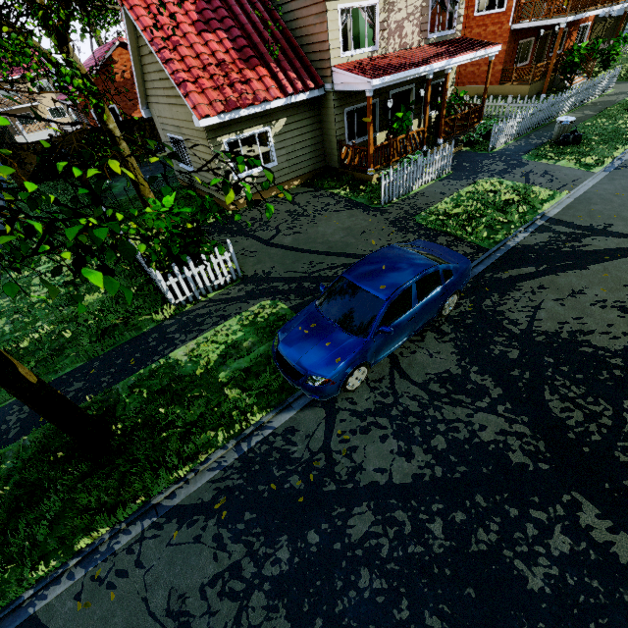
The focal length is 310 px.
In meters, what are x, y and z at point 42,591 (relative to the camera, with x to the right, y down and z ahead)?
(-3.55, 3.63, 4.11)

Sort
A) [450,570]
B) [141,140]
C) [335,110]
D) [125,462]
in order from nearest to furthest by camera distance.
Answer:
[450,570], [125,462], [335,110], [141,140]

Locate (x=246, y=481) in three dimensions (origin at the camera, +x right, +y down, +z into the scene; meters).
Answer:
(-1.03, 2.56, 4.81)

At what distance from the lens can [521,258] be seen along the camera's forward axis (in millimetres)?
8094

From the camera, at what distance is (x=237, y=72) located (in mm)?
10859

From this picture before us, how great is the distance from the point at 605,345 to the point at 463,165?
33.4 feet

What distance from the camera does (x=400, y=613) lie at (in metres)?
3.49

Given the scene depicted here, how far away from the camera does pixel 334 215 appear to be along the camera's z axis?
11141 mm

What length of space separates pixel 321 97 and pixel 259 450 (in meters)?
13.2

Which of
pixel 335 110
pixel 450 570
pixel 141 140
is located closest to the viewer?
pixel 450 570

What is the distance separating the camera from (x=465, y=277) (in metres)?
6.59

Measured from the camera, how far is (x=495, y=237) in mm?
8977

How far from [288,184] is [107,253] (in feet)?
41.2

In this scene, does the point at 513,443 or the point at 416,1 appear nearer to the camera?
the point at 513,443

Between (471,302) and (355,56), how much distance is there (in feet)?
35.4

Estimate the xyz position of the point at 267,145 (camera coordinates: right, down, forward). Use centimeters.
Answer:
(-259, -936, 1747)

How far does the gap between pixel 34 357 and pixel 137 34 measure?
11.6 m

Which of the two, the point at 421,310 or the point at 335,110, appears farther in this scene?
the point at 335,110

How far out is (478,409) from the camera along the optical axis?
5.17 metres

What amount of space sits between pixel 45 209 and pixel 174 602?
19.7 m

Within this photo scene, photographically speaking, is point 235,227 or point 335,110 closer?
point 235,227

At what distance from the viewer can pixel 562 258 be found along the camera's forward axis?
7852 millimetres

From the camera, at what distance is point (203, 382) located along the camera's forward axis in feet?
20.7
